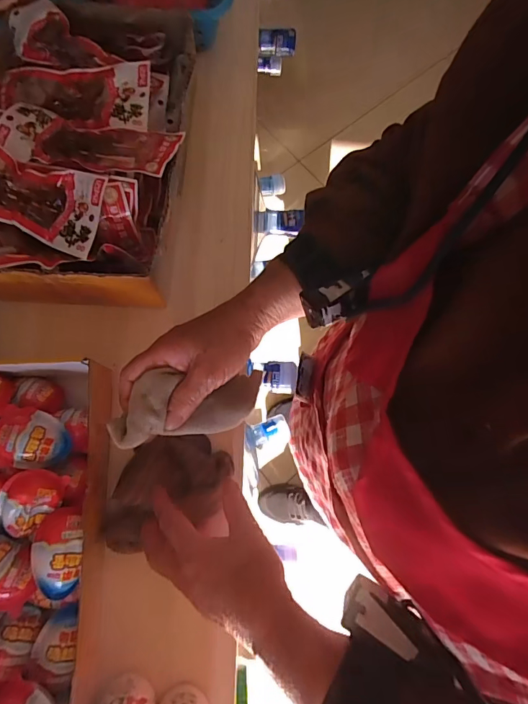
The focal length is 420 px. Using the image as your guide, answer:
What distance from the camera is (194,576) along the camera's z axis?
0.36 m

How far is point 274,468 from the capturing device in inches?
49.50

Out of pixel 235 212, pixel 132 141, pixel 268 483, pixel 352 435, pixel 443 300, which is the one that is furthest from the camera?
pixel 268 483

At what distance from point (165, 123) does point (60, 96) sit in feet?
0.42

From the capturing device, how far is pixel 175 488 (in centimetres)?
44.9

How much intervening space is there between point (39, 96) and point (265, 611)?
0.58 metres

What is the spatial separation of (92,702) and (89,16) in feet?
2.41

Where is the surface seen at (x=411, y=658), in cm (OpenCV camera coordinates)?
(9.5, 19.7, 30.5)

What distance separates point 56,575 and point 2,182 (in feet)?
1.23

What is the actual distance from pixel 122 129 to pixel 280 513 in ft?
3.41

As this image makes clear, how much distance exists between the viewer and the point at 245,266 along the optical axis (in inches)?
20.76

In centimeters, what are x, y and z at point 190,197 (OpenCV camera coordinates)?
(-9.7, -20.7, 52.4)

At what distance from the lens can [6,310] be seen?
486mm

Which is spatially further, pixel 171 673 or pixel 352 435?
pixel 171 673

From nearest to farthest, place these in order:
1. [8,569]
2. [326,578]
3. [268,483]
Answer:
[8,569] → [326,578] → [268,483]

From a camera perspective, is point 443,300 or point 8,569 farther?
point 8,569

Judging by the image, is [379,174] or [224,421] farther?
[224,421]

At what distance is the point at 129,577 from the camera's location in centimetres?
44.4

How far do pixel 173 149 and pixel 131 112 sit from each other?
80 mm

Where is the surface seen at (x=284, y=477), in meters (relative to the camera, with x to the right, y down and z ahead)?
(0.056, 0.344, 1.244)

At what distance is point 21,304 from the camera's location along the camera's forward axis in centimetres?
49.5

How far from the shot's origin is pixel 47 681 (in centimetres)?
39.4

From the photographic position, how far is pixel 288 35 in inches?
33.81
